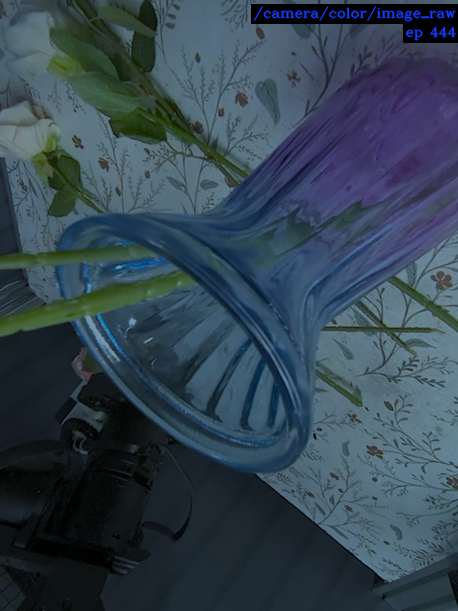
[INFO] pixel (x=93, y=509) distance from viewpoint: 14.6 inches.
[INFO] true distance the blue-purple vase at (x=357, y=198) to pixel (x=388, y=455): 15.4 inches.
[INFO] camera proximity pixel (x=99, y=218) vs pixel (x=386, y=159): Pixel (x=99, y=218).
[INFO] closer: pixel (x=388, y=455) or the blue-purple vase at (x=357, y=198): The blue-purple vase at (x=357, y=198).
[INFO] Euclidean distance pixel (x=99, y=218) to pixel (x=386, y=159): 4.6 inches.
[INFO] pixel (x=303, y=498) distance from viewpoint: 26.4 inches.
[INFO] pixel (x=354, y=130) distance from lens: 7.5 inches.
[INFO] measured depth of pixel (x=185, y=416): 7.4 inches.
